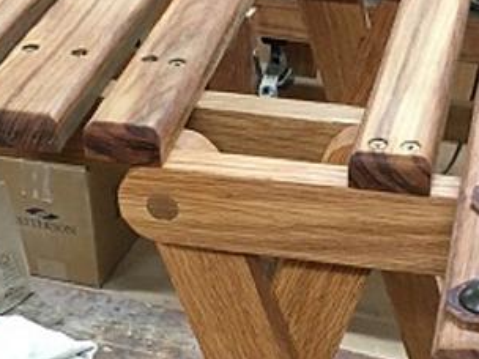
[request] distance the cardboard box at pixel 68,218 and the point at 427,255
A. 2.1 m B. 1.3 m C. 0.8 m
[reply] B
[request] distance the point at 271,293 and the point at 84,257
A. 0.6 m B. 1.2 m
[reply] B
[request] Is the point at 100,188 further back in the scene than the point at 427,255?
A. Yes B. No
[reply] A
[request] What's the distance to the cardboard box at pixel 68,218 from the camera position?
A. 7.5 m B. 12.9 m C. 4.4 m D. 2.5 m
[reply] D
